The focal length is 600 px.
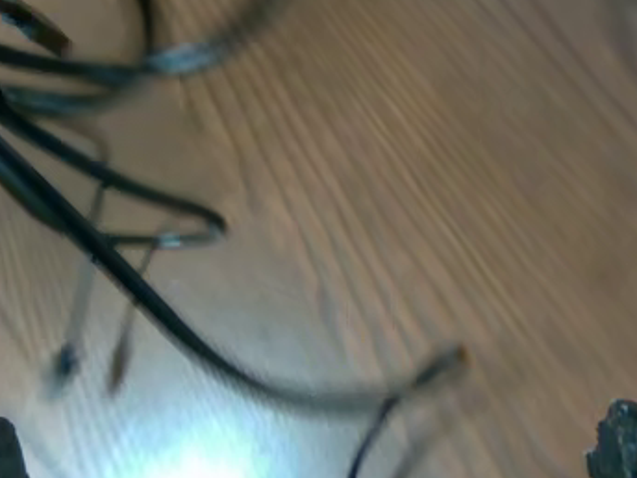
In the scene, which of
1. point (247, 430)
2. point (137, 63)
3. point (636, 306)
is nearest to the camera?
point (636, 306)

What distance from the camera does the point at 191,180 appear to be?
15.84 inches

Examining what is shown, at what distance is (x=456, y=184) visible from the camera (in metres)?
0.349

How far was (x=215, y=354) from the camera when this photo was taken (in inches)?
14.12

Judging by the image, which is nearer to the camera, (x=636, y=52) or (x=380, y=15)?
(x=636, y=52)

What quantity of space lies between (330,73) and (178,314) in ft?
0.604

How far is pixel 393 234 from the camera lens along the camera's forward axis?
1.151ft

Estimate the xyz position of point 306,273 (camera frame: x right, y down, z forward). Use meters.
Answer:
(-0.007, 0.020, 0.358)

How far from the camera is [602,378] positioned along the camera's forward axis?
0.297 metres

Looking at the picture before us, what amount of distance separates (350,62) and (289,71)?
42mm

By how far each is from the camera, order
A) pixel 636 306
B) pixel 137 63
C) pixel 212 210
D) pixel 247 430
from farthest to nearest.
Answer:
pixel 137 63 > pixel 212 210 > pixel 247 430 > pixel 636 306

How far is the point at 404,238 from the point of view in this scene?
348 millimetres

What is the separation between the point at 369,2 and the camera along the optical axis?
0.406 metres

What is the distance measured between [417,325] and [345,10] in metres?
0.219

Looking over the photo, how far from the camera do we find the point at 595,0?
36.0 cm

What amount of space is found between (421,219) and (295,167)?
88mm

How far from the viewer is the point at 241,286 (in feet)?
1.207

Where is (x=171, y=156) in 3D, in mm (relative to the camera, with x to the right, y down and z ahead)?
(-102, -57, 414)

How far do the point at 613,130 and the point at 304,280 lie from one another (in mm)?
190

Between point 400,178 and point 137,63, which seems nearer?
point 400,178

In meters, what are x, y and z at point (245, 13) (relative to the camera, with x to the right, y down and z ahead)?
(-0.053, -0.162, 0.434)

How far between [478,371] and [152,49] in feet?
1.069

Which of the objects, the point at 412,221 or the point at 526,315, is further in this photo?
the point at 412,221
